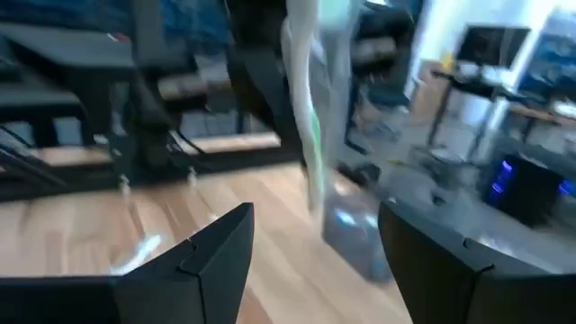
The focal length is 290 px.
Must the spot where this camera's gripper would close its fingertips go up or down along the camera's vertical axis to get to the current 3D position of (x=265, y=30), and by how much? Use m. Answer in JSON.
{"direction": "up", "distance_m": 0.108}

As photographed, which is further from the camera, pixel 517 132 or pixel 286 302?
pixel 517 132

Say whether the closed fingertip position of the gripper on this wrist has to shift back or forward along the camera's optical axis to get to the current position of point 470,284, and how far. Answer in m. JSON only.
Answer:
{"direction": "back", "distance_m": 0.049}

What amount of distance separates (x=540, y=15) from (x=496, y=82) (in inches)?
33.76

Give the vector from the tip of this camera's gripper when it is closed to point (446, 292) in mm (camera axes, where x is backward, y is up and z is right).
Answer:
(42, -12, 25)

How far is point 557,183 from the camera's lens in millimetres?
2295

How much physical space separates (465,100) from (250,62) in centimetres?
390.5

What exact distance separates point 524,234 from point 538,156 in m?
0.79

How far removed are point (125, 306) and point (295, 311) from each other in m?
0.32

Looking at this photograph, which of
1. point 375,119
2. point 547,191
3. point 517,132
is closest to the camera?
point 547,191

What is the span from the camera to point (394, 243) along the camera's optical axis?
92mm

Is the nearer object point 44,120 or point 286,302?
point 286,302

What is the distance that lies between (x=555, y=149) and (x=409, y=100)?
1.74m

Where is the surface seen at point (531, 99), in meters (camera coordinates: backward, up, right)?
(-2.850, 0.624, 2.344)

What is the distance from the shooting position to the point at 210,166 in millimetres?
573

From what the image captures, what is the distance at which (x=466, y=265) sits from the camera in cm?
6.1

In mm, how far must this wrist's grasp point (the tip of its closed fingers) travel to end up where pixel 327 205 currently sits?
318

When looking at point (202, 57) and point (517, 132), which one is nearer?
point (202, 57)

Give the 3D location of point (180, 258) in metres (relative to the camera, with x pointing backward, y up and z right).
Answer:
(-0.064, -0.021, -0.025)

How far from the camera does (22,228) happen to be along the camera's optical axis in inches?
14.39

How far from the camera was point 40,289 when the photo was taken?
0.04 m

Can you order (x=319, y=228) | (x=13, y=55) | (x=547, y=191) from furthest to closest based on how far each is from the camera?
1. (x=547, y=191)
2. (x=13, y=55)
3. (x=319, y=228)

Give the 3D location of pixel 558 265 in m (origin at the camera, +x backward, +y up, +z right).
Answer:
(-1.956, -0.692, 1.787)

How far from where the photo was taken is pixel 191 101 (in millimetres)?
216

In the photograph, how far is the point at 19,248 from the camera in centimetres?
33.6

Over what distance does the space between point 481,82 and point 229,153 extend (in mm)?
3171

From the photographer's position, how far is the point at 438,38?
3.75 metres
